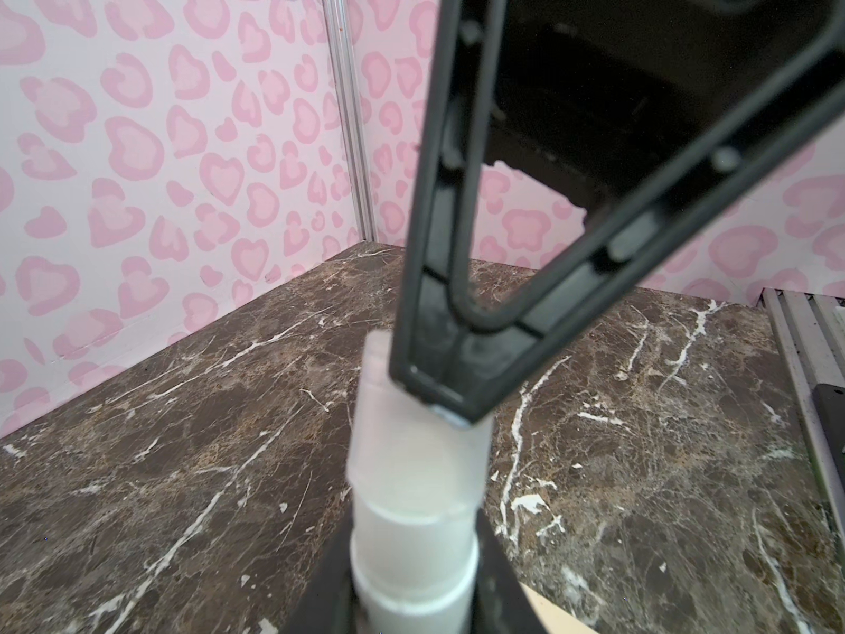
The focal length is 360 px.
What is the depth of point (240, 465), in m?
0.33
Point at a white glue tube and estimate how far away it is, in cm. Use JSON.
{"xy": [423, 522], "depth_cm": 5.6}
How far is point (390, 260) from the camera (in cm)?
71.1
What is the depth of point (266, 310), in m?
0.58
